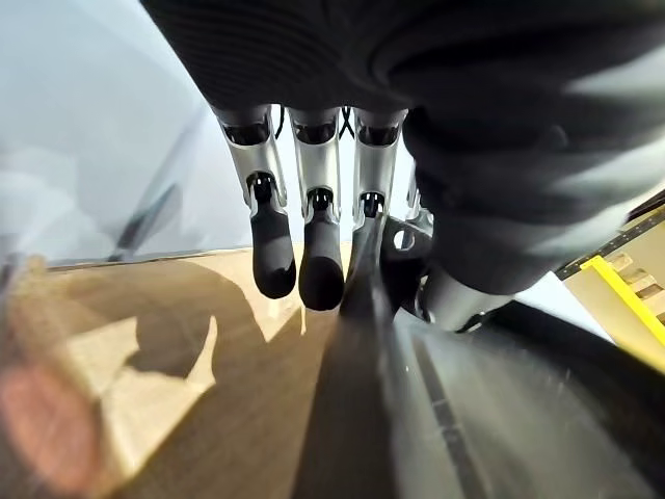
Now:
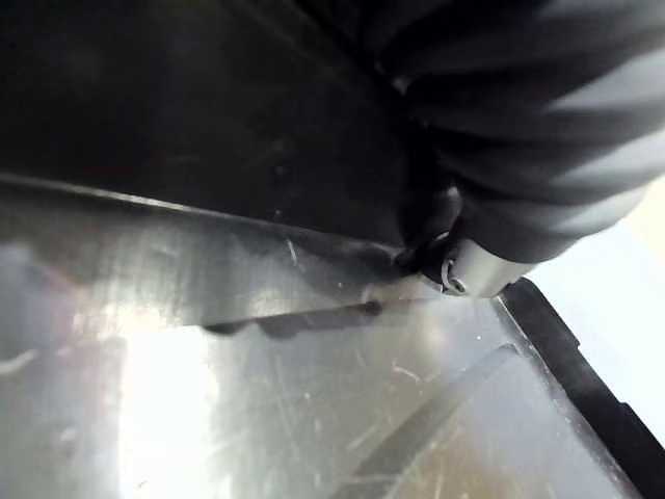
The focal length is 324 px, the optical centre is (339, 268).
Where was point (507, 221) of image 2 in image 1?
on the gripper
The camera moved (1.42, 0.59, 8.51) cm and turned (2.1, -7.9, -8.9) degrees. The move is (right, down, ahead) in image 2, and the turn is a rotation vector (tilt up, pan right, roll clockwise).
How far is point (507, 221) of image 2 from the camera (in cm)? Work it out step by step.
In image 1: it moves with the camera, so can't triangulate
Depth by eye ≈ 7.0 cm
